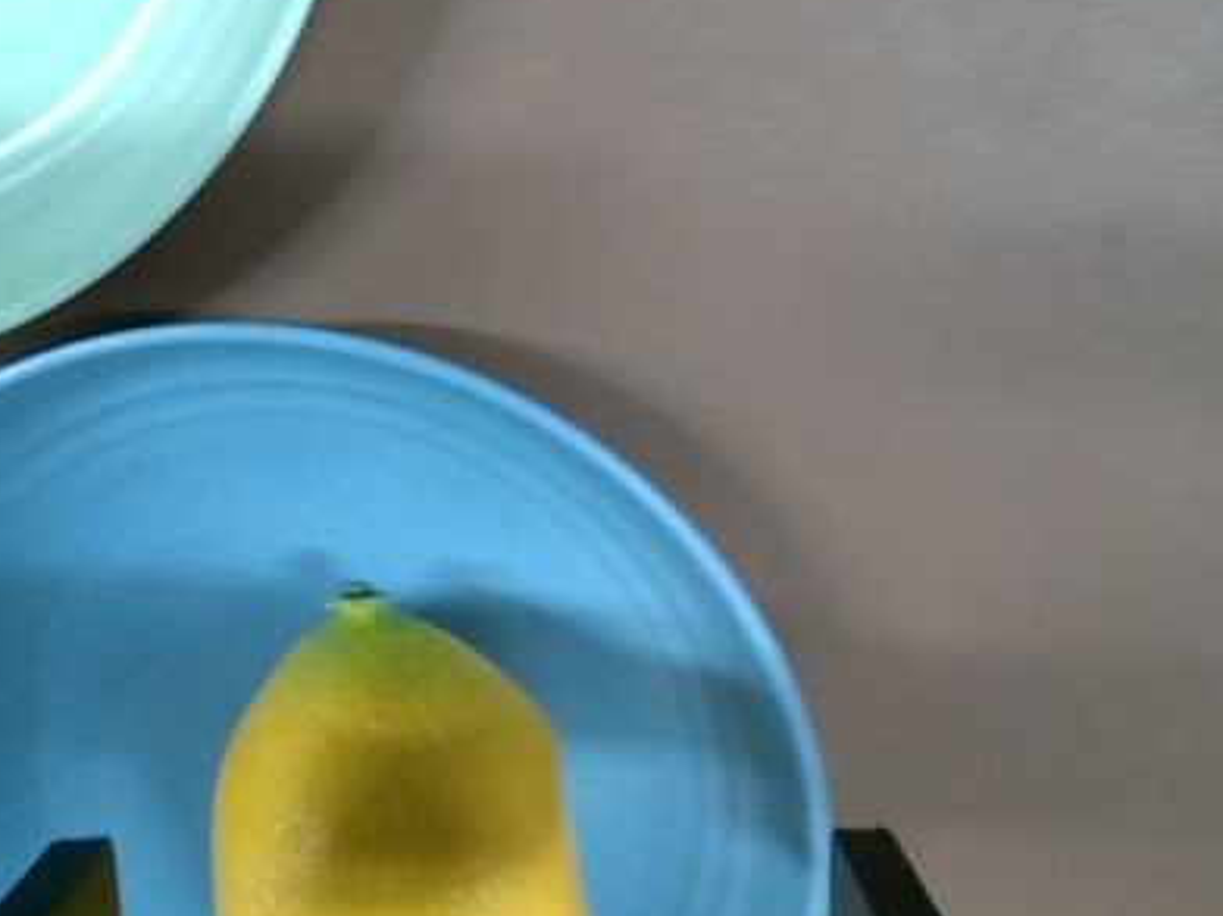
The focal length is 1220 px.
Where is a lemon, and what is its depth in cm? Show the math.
Position in the image: (401, 876)
Endpoints: (214, 890), (574, 839)
Apparent size = sqrt((574 - 214)**2 + (890 - 839)**2) = 364 px
Physical size ~ 5.5 cm
Distance = focal length * physical size / apparent size = 1220 * 5.5 / 364 = 18.4 cm
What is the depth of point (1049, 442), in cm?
21.2
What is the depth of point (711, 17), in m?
0.198
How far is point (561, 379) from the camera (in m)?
0.214
